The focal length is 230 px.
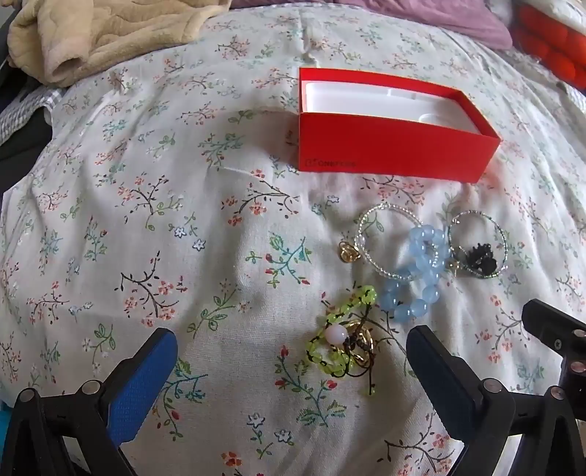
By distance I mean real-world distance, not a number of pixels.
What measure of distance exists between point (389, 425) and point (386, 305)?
0.250 ft

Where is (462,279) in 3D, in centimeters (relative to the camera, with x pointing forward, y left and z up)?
(17.2, -12.6, -2.5)

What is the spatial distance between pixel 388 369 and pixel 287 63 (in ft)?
1.25

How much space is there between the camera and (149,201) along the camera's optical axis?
0.20 m

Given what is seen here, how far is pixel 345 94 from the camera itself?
224 millimetres

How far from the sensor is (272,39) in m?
0.34

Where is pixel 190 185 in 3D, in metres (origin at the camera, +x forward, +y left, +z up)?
(0.208, 0.085, 0.050)

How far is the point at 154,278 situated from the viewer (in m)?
0.17

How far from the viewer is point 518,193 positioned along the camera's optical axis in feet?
0.67

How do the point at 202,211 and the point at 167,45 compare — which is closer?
the point at 202,211

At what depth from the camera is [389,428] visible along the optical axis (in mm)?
120

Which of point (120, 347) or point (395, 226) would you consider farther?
point (395, 226)

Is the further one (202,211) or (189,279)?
(202,211)

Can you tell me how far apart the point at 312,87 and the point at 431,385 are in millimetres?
250

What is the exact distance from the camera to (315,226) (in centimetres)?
19.2

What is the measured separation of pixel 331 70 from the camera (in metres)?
0.22

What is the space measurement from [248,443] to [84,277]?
180mm
